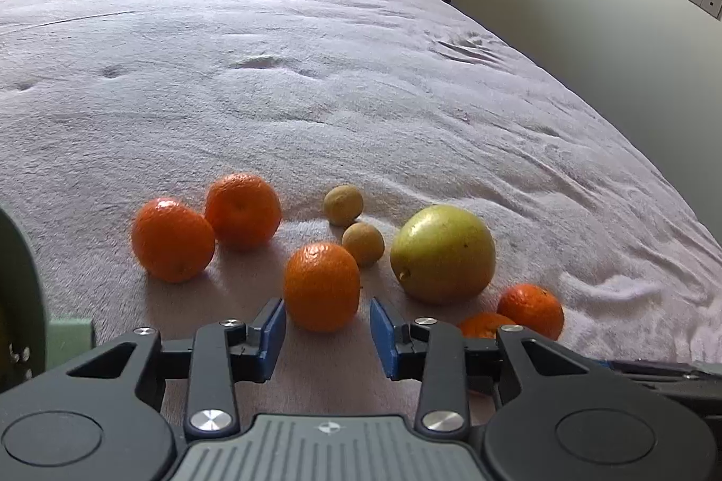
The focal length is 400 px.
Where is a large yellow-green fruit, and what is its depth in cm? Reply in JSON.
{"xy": [443, 253], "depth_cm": 20.9}
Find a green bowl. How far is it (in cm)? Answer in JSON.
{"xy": [2, 240], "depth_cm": 12.4}
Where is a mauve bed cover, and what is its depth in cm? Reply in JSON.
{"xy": [273, 70], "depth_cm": 41.6}
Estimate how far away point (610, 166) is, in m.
0.499
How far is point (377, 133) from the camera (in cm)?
36.2
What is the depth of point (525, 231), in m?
0.308
